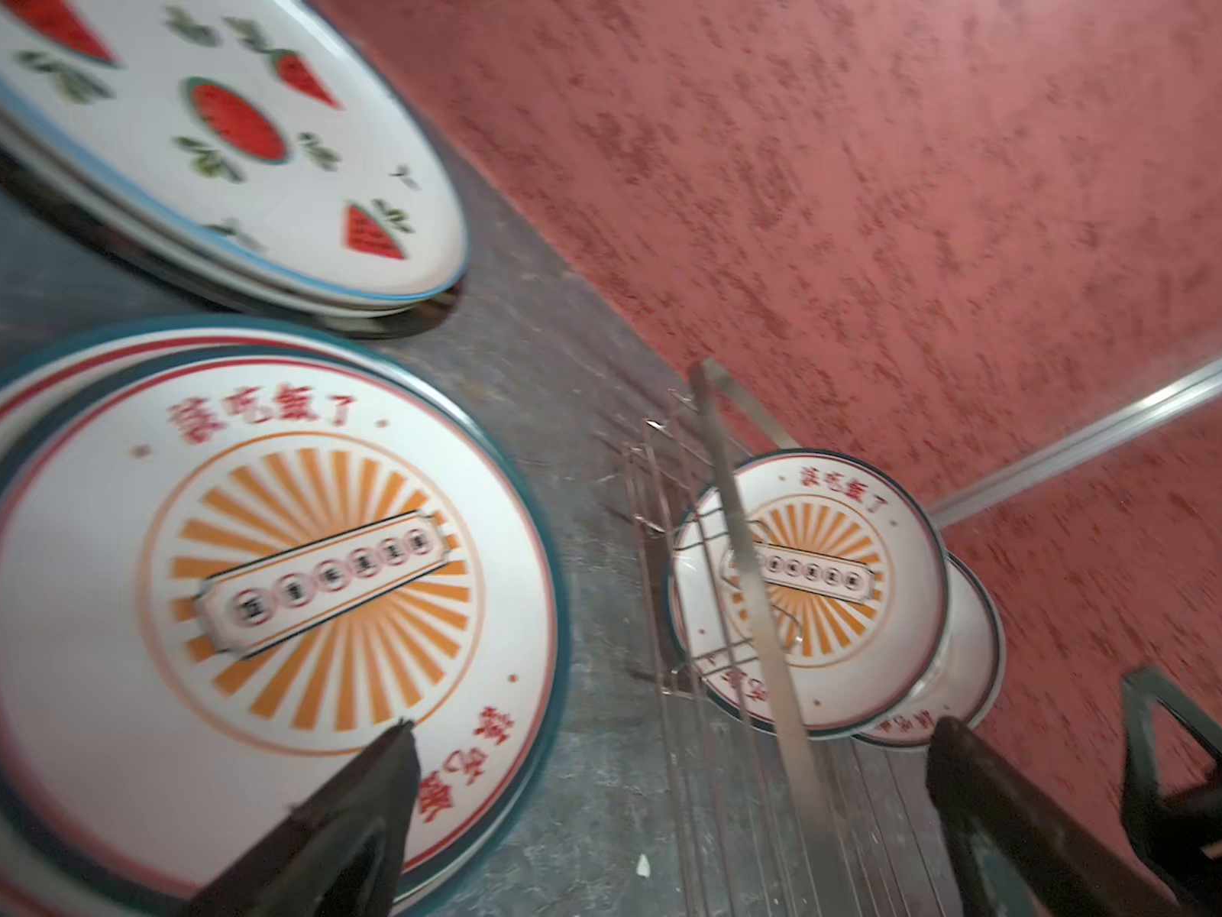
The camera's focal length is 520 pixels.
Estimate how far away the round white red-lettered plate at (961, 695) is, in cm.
41.5
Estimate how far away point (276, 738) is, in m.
0.15
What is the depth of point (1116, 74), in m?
0.48
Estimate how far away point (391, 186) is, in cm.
30.1
